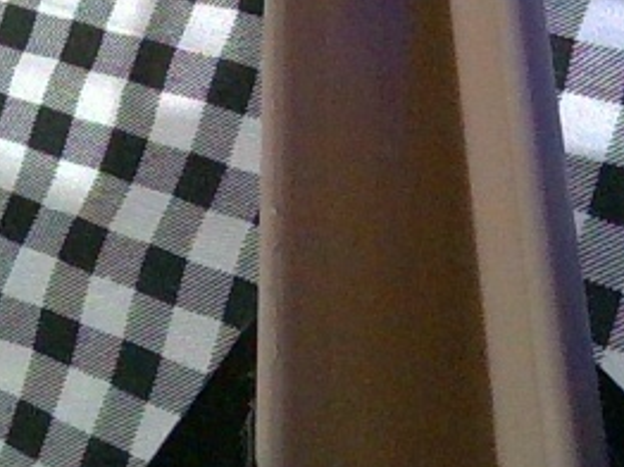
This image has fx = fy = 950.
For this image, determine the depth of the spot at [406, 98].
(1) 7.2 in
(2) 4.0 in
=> 2
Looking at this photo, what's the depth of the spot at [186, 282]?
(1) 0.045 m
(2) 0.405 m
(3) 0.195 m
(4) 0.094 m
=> 3
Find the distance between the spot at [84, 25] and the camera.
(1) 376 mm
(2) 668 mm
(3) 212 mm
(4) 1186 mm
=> 3
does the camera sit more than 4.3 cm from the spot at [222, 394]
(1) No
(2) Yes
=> 2
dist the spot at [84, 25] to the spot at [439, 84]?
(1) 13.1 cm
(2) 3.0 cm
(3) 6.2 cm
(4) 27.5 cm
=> 1
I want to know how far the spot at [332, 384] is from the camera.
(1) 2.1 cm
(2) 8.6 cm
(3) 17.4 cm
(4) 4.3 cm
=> 2
